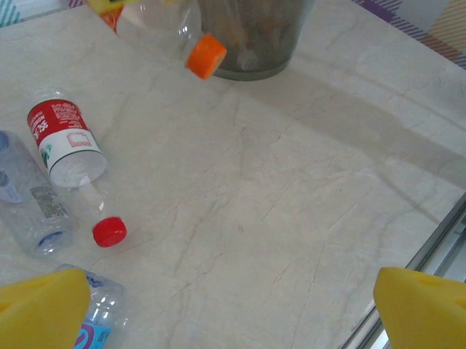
Query: For the blue-labelled bottle seen at (95,323) to come early in a sideways sweep across the picture, which side should the sweep start on, right or left?
Result: left
Query: Which side of the red cap seen at (110,231) is its near side to the gripper, right or left, as the camera sees it?
Result: right
